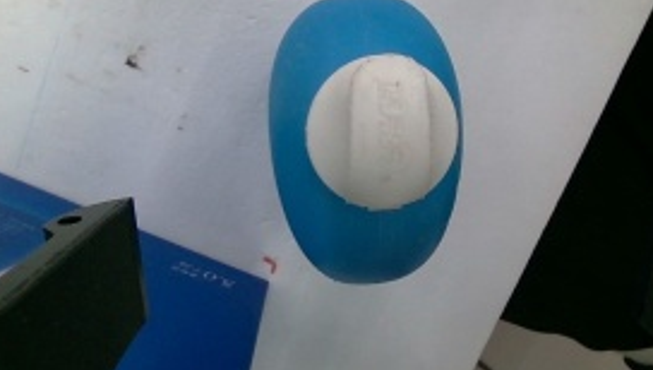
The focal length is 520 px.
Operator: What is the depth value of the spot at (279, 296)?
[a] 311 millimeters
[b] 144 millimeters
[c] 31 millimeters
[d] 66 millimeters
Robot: [a]
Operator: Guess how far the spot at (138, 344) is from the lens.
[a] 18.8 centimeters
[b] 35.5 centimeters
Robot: [a]
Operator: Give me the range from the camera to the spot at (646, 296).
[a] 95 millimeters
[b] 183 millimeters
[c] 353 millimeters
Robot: [a]
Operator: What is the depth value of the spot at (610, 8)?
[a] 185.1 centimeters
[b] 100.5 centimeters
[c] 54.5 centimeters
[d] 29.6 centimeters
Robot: [d]
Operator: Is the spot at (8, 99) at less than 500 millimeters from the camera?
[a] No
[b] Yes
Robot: [b]
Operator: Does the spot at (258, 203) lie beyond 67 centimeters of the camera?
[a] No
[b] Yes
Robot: [a]
